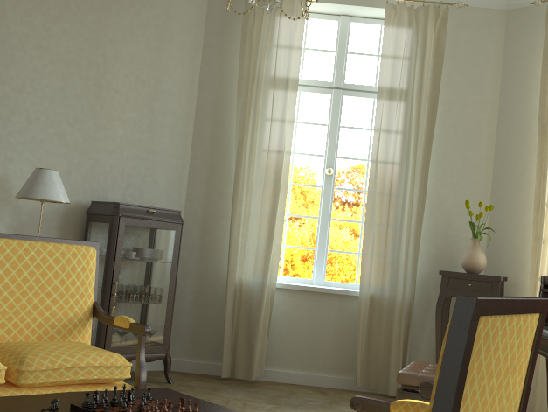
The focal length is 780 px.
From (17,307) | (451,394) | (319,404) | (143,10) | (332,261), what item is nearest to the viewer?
(451,394)

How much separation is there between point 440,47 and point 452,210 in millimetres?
1425

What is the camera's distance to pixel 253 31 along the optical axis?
22.3 feet

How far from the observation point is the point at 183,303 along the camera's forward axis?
6889mm

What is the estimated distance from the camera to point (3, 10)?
5827 millimetres

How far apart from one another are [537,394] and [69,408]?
14.1 ft

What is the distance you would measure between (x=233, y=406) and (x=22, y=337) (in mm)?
2056

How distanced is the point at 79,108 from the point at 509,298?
4971 millimetres

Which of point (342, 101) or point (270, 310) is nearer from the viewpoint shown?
point (270, 310)

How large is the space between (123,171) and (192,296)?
1266 millimetres

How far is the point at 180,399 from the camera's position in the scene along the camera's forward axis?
2912 mm

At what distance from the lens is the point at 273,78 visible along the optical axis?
6.79 m

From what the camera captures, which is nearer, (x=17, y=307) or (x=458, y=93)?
(x=17, y=307)

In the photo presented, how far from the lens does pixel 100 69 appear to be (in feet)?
20.9

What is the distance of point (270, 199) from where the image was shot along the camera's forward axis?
6.67 meters

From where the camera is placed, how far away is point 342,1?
6968 millimetres

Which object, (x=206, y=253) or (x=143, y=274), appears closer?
(x=143, y=274)

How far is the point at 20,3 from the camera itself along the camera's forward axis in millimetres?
5913

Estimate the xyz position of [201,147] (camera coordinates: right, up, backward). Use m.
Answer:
(-0.65, 0.52, -6.97)

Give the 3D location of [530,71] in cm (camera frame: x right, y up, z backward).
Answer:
(221, 116, -663)

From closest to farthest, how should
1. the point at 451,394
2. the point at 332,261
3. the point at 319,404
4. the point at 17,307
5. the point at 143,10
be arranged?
1. the point at 451,394
2. the point at 17,307
3. the point at 319,404
4. the point at 143,10
5. the point at 332,261

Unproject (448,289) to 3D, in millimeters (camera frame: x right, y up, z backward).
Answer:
(1446, -686, -6361)

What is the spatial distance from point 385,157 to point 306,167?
33.3 inches
